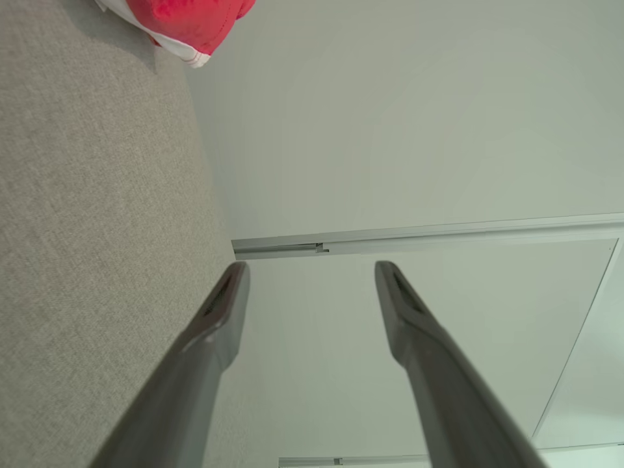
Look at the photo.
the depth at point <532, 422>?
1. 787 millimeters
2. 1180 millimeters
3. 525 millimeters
2.
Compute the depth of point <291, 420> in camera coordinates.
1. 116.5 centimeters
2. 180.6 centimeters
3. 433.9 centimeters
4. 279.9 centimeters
1.
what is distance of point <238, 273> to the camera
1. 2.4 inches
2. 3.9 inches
2.
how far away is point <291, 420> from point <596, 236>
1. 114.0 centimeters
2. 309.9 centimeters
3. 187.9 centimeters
1.
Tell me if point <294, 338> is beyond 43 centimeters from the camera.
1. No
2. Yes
2.
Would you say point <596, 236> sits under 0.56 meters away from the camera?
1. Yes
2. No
2.
